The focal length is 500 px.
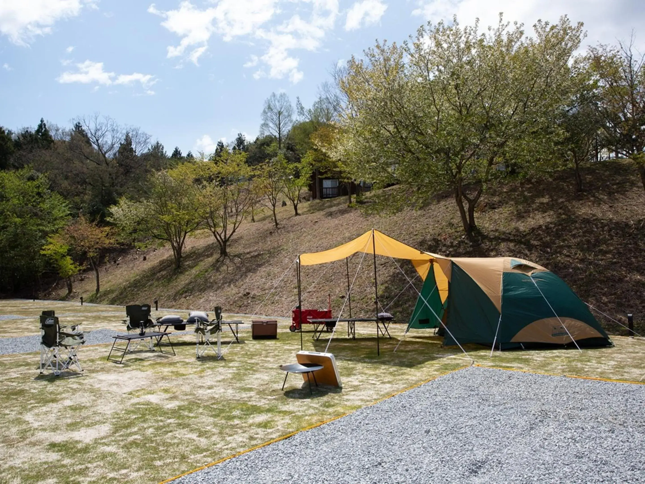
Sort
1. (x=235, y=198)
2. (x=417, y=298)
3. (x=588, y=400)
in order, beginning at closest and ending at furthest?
(x=588, y=400)
(x=417, y=298)
(x=235, y=198)

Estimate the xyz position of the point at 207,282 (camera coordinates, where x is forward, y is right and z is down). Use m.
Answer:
(24.44, -5.61, 1.97)

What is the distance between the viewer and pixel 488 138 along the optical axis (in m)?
16.0

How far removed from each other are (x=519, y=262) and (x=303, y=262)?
4.71 metres

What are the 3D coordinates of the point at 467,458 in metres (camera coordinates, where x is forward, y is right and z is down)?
(4.29, 1.24, 1.85)

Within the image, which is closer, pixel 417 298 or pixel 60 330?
pixel 60 330

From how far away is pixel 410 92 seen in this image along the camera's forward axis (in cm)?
1670

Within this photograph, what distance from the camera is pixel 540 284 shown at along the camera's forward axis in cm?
1023

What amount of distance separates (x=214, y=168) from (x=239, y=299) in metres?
9.16

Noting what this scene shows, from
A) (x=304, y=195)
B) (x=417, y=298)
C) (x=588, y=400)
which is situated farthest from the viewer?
(x=304, y=195)

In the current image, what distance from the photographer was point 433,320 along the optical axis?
40.0 ft

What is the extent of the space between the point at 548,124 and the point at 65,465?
1761 centimetres

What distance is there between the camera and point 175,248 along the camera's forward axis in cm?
2892

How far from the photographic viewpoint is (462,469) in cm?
405

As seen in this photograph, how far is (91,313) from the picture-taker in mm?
20344

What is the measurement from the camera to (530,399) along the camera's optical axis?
6066 mm

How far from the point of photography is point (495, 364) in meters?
8.38

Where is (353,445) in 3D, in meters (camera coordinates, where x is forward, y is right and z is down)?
(4.63, 0.28, 1.88)

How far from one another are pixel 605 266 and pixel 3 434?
14.9 m

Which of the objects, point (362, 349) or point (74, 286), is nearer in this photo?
point (362, 349)

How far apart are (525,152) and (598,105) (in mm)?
4663

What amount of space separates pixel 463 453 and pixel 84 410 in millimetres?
4484

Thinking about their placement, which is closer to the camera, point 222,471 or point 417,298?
point 222,471
